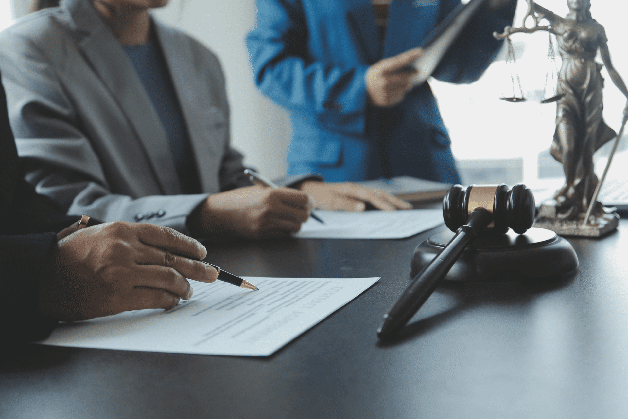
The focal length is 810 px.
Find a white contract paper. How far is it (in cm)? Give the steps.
Position in the image: (220, 319)
Opposite edges: (39, 342), (376, 279)
Apparent size = √((376 − 39)² + (342 − 279)²) = 343 px
Real size ≈ 26.3 cm
Distance = focal length × real size ÷ apparent size = 810 × 26.3 ÷ 343 = 62.1 cm
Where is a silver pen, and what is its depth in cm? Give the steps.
Position in the image: (270, 185)
Opposite edges: (244, 169), (324, 222)
Apparent size = √((324 − 244)² + (222 − 169)²) = 96 px
Real size ≈ 12.1 cm
Distance = focal length × real size ÷ apparent size = 810 × 12.1 ÷ 96 = 102.1 cm
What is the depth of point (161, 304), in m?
0.65
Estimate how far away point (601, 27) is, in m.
0.79
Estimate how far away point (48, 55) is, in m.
1.10
